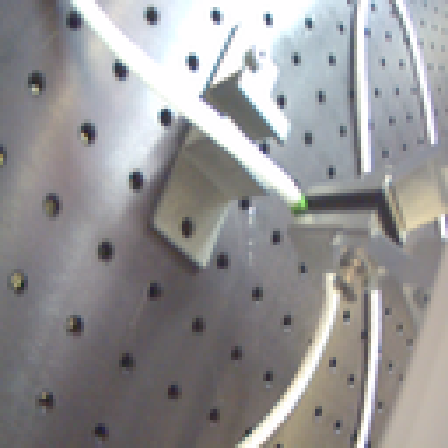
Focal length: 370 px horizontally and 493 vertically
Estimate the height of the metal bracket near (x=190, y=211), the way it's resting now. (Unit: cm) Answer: 2.2 cm.
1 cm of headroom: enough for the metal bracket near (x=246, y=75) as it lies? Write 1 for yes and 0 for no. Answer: 0
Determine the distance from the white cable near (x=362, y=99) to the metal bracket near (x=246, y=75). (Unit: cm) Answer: 11.9 cm.
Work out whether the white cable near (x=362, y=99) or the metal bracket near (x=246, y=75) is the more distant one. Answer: The white cable.
